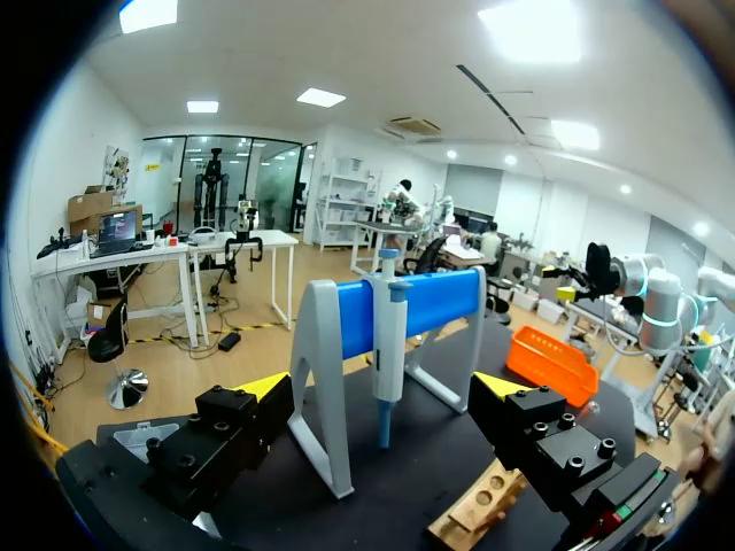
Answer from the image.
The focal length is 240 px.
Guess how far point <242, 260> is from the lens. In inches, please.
130.7in
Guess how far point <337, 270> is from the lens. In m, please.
3.555m
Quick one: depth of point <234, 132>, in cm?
374.9cm
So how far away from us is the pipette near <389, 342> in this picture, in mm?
213mm
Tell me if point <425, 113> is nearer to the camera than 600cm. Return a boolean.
true
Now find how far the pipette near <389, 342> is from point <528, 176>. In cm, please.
579.0cm
